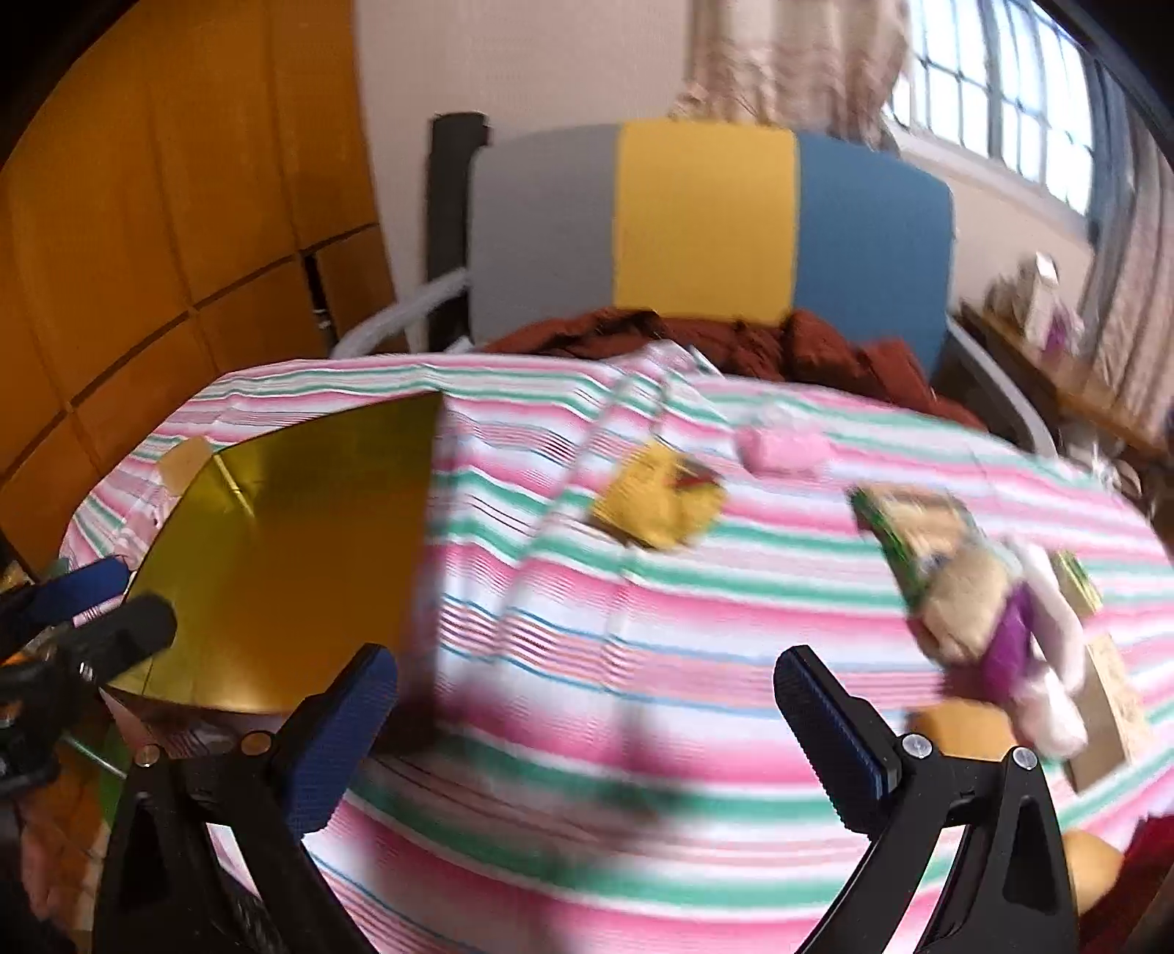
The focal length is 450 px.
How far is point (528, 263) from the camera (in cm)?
92.0
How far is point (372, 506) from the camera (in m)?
0.333
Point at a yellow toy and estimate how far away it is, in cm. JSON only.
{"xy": [657, 503], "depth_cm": 26.1}
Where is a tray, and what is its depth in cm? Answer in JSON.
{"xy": [294, 558], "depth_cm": 29.7}
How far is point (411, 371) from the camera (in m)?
0.511
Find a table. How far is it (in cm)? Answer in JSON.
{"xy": [661, 661], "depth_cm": 22.8}
